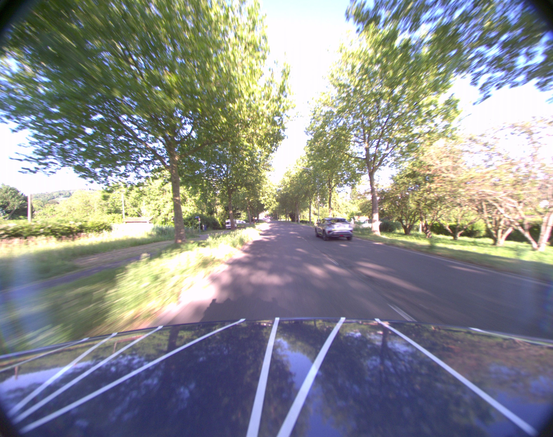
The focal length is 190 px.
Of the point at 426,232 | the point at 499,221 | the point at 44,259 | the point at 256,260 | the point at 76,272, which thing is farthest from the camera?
the point at 426,232

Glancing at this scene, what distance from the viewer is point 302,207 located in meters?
62.5

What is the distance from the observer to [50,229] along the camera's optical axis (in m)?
18.2

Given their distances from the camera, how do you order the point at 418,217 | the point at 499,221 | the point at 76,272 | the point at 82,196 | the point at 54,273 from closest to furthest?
the point at 54,273 → the point at 76,272 → the point at 499,221 → the point at 418,217 → the point at 82,196

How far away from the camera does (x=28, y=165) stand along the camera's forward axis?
29.2ft

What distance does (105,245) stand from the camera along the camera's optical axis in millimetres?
17849

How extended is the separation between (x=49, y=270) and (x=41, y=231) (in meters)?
11.6

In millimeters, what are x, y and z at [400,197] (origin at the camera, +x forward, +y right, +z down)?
(24043, 15265, -2897)

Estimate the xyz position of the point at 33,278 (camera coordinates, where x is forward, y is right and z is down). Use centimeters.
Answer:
(917, -1153, 274)

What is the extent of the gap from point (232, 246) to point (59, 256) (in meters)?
13.3

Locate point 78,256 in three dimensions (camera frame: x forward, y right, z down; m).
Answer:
(14.27, -14.66, 2.61)

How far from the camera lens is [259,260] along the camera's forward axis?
8.02 meters

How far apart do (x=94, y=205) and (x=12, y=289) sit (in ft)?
211

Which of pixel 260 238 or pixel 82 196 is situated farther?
pixel 82 196

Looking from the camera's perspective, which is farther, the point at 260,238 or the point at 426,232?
the point at 426,232

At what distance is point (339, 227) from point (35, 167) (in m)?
15.4

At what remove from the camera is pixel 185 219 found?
3588cm

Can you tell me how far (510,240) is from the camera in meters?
19.5

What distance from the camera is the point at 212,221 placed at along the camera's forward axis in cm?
4542

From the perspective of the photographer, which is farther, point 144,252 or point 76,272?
point 144,252

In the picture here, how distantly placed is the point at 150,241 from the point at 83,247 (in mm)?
7375

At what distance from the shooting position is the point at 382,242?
36.2 ft

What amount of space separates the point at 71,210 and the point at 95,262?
61.7 metres
